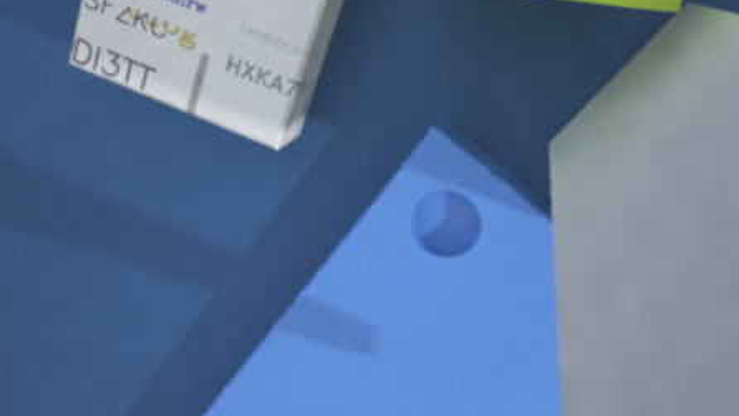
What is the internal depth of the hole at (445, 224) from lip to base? 0.4 cm
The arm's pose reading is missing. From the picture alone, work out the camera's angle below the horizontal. 69°
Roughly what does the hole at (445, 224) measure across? 1.5 cm
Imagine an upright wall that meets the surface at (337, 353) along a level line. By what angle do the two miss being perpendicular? 0°
